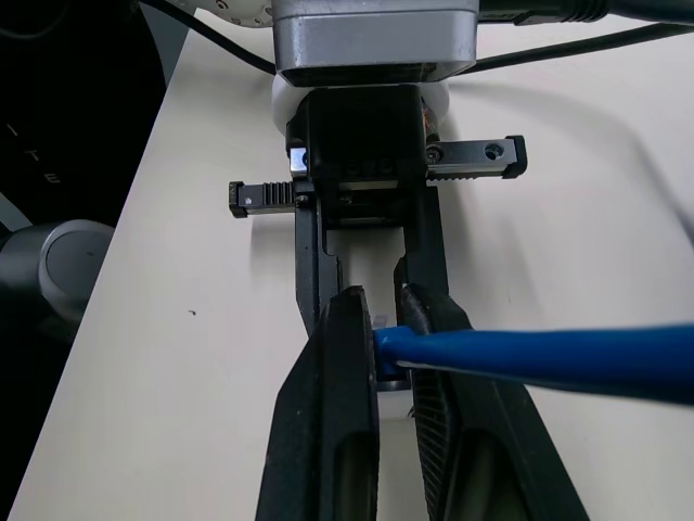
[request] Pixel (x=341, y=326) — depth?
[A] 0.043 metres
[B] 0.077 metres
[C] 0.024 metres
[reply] B
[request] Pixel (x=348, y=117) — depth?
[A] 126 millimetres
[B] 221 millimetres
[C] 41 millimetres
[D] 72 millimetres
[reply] A
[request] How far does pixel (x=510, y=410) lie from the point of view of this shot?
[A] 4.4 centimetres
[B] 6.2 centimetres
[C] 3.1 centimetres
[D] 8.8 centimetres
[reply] B
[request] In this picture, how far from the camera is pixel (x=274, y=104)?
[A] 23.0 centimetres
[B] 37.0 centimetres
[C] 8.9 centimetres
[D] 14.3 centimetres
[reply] D
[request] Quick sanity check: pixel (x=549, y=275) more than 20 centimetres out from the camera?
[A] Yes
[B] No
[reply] B
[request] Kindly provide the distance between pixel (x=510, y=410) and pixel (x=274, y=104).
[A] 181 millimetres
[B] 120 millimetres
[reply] B
